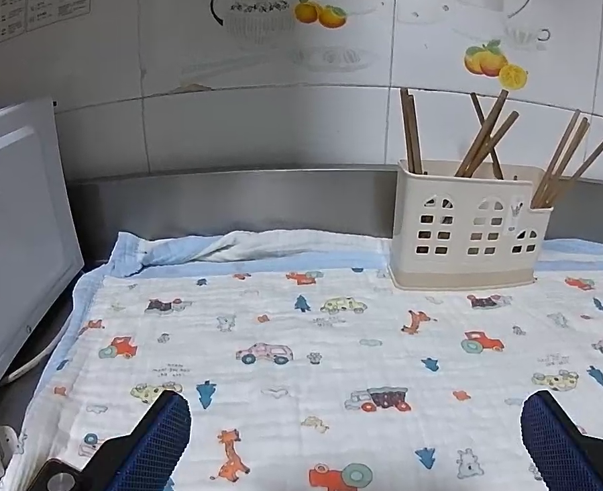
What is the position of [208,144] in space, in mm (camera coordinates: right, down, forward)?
(-127, -137, 539)

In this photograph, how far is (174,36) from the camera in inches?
18.62

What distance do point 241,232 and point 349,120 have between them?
0.203 metres

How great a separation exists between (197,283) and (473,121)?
1.392ft

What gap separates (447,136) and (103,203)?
0.490 meters

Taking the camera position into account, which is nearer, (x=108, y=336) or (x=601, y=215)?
(x=108, y=336)

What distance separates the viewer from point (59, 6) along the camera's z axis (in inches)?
17.21

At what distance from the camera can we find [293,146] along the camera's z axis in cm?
54.1

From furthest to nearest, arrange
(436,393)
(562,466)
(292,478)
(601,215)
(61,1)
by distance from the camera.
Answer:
(601,215) → (61,1) → (436,393) → (292,478) → (562,466)

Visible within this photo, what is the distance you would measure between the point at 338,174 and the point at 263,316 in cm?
21.1

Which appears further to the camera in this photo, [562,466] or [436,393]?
[436,393]

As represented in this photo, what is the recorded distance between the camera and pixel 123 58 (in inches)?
18.95

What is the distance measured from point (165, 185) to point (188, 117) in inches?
3.70

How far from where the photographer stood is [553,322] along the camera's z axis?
39.8cm

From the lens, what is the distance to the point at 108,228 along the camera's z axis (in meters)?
0.557

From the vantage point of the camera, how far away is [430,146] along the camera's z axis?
539mm

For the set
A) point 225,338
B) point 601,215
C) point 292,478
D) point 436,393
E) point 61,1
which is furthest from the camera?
point 601,215

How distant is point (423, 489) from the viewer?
0.242 m

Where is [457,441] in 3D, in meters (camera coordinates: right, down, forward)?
(0.117, 0.151, 0.276)

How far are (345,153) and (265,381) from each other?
0.326 meters

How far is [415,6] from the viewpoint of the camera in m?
0.454

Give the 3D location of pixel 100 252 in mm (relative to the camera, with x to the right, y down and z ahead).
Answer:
(-304, 6, 571)
